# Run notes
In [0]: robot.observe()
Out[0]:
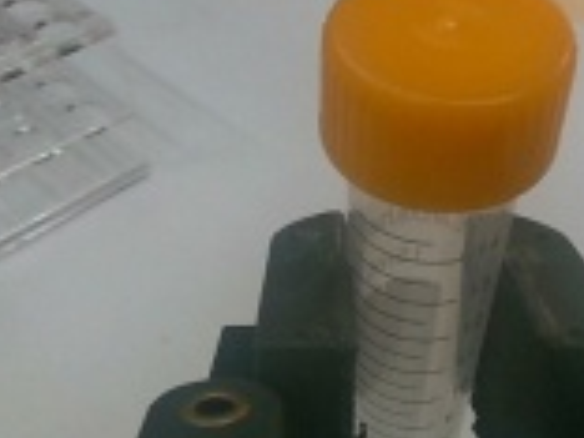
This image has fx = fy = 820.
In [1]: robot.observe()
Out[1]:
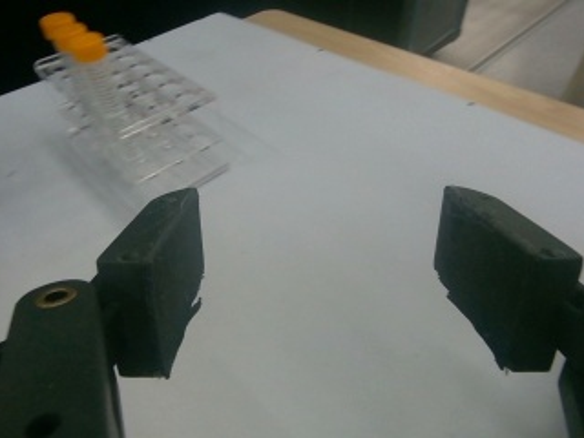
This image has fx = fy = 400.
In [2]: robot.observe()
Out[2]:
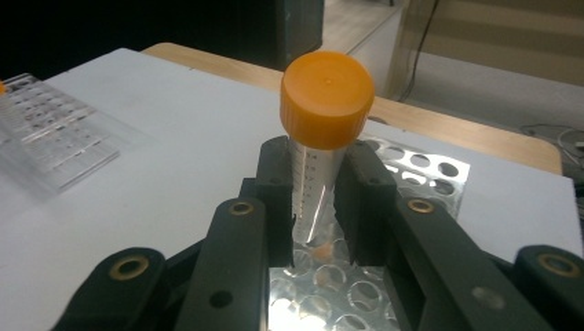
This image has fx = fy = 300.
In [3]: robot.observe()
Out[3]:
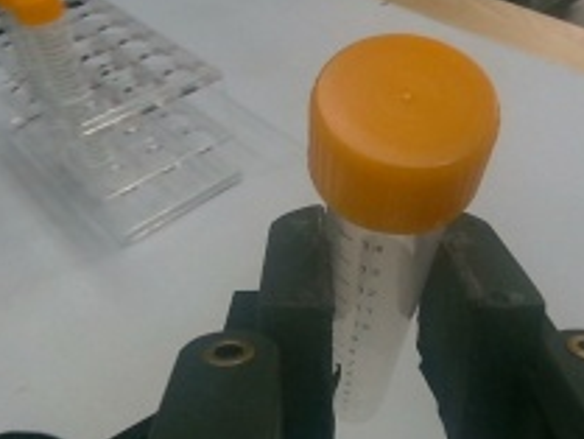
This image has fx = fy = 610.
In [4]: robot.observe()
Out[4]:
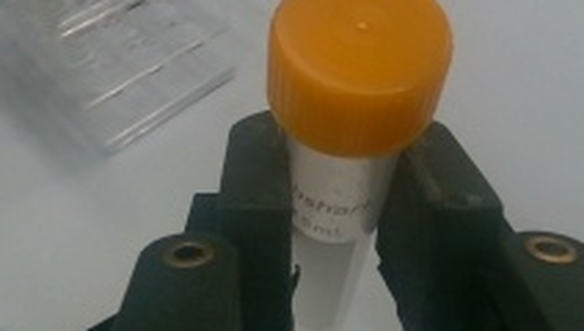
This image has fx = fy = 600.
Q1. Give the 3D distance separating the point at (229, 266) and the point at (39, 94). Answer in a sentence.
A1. The point at (229, 266) and the point at (39, 94) sit about 28.0 cm from each other.

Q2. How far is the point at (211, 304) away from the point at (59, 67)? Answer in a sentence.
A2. The direct distance between the point at (211, 304) and the point at (59, 67) works out to 25.8 cm.

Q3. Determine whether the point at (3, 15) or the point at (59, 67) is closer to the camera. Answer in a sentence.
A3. Between the point at (3, 15) and the point at (59, 67), the lens is nearest to the point at (59, 67).

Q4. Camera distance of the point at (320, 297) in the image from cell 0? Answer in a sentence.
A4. By my estimate, the point at (320, 297) in the image from cell 0 is 8.4 cm from the camera.

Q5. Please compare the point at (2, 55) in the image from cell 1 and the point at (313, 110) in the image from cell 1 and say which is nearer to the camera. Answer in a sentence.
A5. Comparing the point at (2, 55) in the image from cell 1 with the point at (313, 110) in the image from cell 1, the nearer to the camera is the point at (313, 110) in the image from cell 1.

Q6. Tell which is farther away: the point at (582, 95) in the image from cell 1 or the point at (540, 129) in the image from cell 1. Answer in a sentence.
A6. Of the two, the point at (582, 95) in the image from cell 1 and the point at (540, 129) in the image from cell 1, the farther is the point at (582, 95) in the image from cell 1.

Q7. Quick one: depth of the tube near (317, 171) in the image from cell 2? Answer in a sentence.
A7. From the lens, the tube near (317, 171) in the image from cell 2 is about 8.3 cm away.

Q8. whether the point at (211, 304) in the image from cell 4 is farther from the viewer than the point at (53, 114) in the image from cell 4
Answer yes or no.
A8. no

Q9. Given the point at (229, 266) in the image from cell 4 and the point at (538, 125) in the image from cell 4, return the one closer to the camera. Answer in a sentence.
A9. The nearer to the camera, of the point at (229, 266) in the image from cell 4 and the point at (538, 125) in the image from cell 4, is the point at (229, 266) in the image from cell 4.

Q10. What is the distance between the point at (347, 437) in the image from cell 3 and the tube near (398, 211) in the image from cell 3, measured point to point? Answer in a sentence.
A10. The distance from the point at (347, 437) in the image from cell 3 to the tube near (398, 211) in the image from cell 3 is 19.4 cm.

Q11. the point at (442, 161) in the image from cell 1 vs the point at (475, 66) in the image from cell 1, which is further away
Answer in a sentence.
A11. Of the two, the point at (442, 161) in the image from cell 1 and the point at (475, 66) in the image from cell 1, the farther is the point at (475, 66) in the image from cell 1.

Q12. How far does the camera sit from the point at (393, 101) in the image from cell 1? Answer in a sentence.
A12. Along the camera's viewing axis, the point at (393, 101) in the image from cell 1 is 40.9 cm out.

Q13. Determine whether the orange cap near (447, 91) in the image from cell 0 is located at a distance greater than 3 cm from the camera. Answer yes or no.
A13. yes

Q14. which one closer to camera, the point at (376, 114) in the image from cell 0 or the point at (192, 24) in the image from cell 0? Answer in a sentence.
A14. Of the point at (376, 114) in the image from cell 0 and the point at (192, 24) in the image from cell 0, the lower depth value goes to the point at (376, 114) in the image from cell 0.

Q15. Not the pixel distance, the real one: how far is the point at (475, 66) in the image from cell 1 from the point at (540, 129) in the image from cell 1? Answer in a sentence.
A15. As the crow flies, the point at (475, 66) in the image from cell 1 to the point at (540, 129) in the image from cell 1 is 174.4 cm.

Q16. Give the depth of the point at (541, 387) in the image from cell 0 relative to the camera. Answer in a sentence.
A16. From where the picture was taken, the point at (541, 387) in the image from cell 0 is about 7.5 cm away.

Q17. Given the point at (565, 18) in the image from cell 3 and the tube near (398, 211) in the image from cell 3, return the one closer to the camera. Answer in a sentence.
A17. Looking at the point at (565, 18) in the image from cell 3 and the tube near (398, 211) in the image from cell 3, the camera sits closer to the tube near (398, 211) in the image from cell 3.

